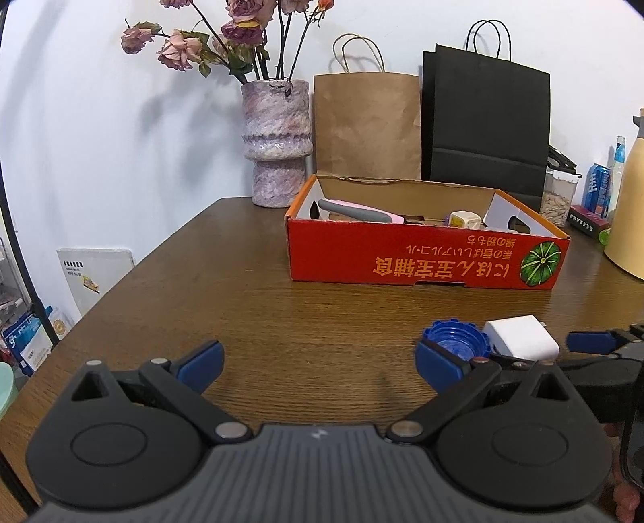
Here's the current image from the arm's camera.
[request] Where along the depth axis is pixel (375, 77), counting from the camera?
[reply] 0.468 m
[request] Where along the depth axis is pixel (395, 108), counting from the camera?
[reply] 0.485 m
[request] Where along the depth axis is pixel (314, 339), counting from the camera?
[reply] 0.240 m
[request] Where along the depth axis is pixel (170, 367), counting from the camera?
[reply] 0.094 m
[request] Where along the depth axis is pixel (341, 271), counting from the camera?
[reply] 0.306 m
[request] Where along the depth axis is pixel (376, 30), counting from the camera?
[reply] 0.460 m
